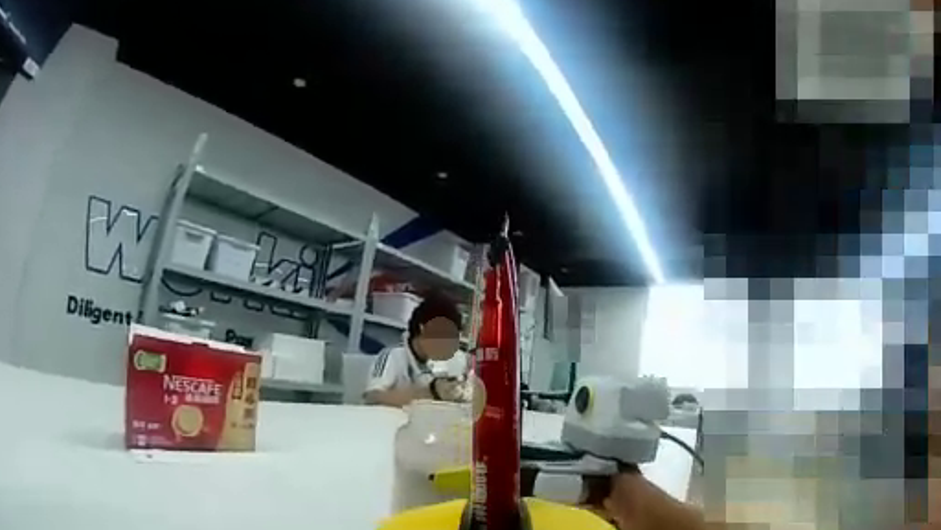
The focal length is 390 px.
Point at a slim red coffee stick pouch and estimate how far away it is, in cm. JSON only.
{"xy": [495, 429], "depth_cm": 9.6}
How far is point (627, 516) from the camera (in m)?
0.270
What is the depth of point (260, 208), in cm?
214.2
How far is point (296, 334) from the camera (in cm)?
284.3
